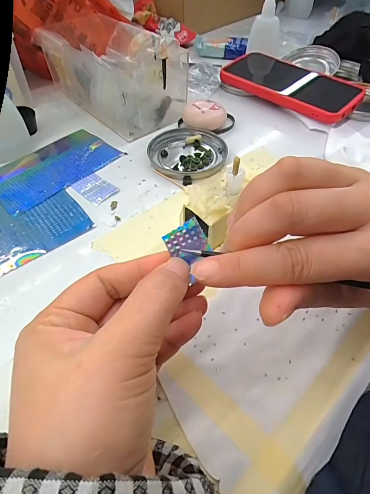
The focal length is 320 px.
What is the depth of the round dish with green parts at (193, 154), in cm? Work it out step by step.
Edges: (146, 153), (228, 153)
True size: about 8.3 cm
Apparent size = 228 - 146 = 82 px
Distance = focal length * true size / apparent size = 320 * 8.3 / 82 = 32.4 cm
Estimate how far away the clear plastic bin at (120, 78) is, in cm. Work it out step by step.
Edges: (44, 55), (188, 55)
True size: about 16.7 cm
Apparent size = 188 - 44 = 144 px
Distance = focal length * true size / apparent size = 320 * 16.7 / 144 = 37.1 cm
